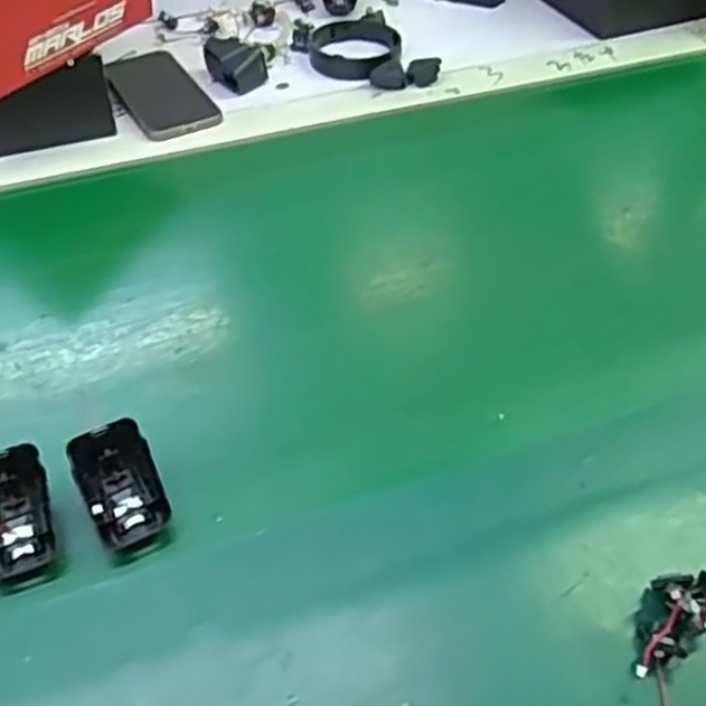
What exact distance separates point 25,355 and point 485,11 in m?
0.70

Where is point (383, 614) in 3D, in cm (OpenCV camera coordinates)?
(1.6, 14.0, 47.3)

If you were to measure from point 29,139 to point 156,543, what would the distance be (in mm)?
417

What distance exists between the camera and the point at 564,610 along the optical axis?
1.580 ft

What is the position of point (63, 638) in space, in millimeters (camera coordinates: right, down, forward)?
(-154, 149, 460)

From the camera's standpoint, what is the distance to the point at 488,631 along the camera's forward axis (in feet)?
1.54

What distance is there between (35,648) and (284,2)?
0.79 meters

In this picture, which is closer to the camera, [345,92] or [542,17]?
[345,92]

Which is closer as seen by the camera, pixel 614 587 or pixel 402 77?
pixel 614 587

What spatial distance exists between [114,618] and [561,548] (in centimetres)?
25.3

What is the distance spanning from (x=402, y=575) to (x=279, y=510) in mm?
83

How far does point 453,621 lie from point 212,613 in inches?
5.14

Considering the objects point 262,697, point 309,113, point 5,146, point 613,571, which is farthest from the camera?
point 309,113

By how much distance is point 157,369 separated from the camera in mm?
586

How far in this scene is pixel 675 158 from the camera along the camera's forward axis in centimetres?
103.4

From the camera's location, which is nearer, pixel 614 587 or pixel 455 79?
pixel 614 587

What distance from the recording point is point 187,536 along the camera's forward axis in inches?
20.10

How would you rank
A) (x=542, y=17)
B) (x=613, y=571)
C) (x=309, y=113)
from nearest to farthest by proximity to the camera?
(x=613, y=571), (x=309, y=113), (x=542, y=17)

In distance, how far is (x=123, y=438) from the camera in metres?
0.51

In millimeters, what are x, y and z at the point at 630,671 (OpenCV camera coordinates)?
(141, 160, 449)

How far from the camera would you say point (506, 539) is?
0.50m

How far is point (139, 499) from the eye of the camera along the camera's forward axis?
0.51 m

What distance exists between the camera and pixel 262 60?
837 millimetres
